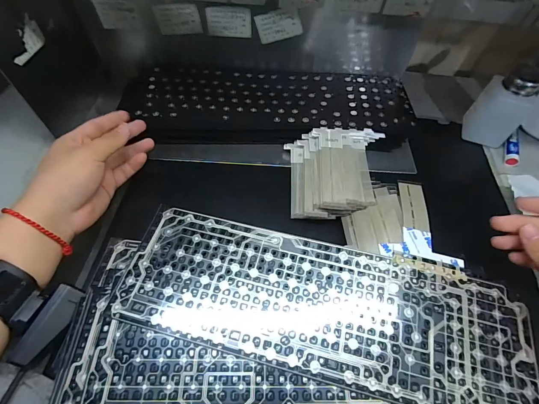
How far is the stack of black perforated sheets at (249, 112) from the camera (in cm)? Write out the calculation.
Edges: (118, 105), (415, 114)
Actual size ~ 41.5 cm
Size in pixels = sqrt((415 - 118)**2 + (114 - 105)**2) = 297 px
Focal length ~ 300 px
Depth = focal length * actual size / size in pixels = 300 * 41.5 / 297 = 41.9 cm
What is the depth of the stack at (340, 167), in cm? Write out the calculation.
Edges: (291, 217), (384, 134)
Actual size ~ 15.4 cm
Size in pixels = sqrt((384 - 291)**2 + (217 - 134)**2) = 125 px
Depth = focal length * actual size / size in pixels = 300 * 15.4 / 125 = 37.0 cm
